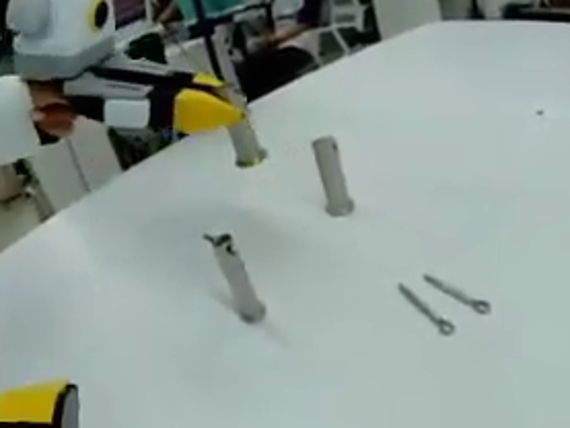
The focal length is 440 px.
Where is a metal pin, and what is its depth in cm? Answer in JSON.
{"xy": [328, 151], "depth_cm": 34.2}
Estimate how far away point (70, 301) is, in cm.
34.7
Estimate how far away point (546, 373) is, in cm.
18.5
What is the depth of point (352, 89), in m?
0.68
